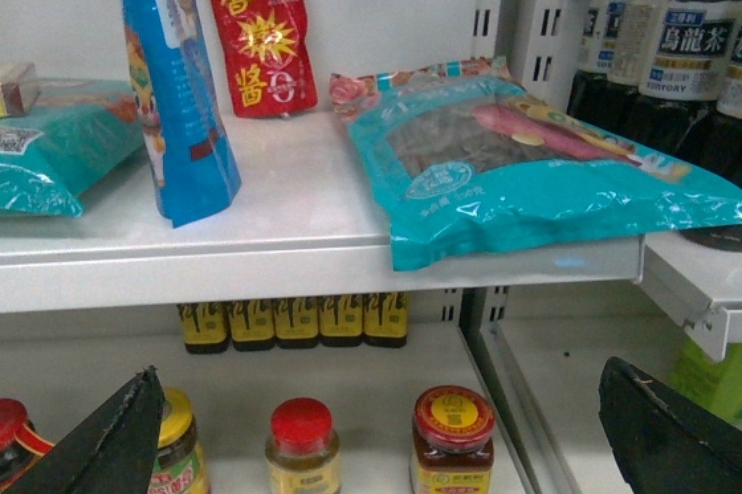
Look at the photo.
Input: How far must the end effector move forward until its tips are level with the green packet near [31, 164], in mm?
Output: 234 mm along the approach axis.
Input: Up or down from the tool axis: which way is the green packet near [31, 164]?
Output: It's down in the gripper's frame.
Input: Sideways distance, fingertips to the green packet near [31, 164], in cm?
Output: 18.5 cm to the left, more or less.
